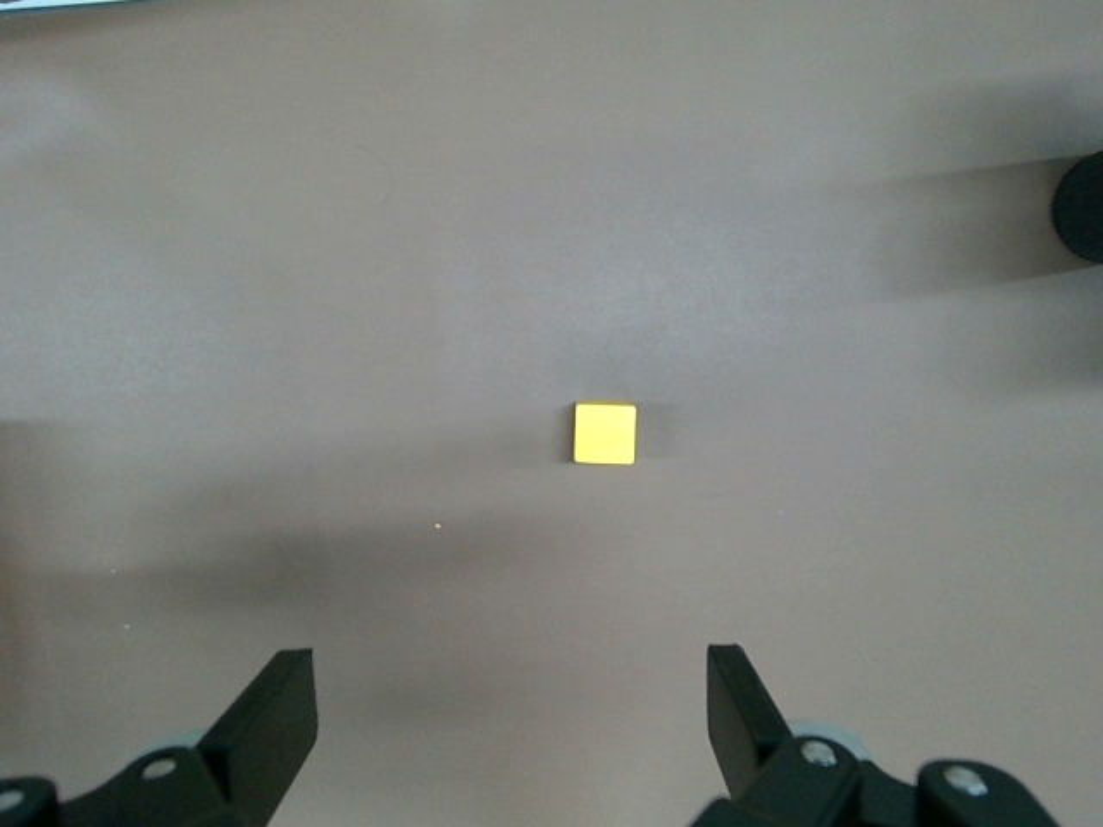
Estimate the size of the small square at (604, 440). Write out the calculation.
Real size ≈ 5.1 cm
Endpoints: (604, 402), (604, 464)
Size in the image = 464 - 402 = 62 px
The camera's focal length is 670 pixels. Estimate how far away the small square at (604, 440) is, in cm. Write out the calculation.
Distance from the camera = focal length × real size / size in the image = 670 × 5.1 / 62 = 55.1 cm
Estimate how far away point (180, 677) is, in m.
0.63
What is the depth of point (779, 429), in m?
0.59
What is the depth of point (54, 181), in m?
0.59
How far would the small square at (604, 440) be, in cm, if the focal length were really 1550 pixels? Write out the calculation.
Distance from the camera = focal length × real size / size in the image = 1550 × 5.1 / 62 = 127.5 cm
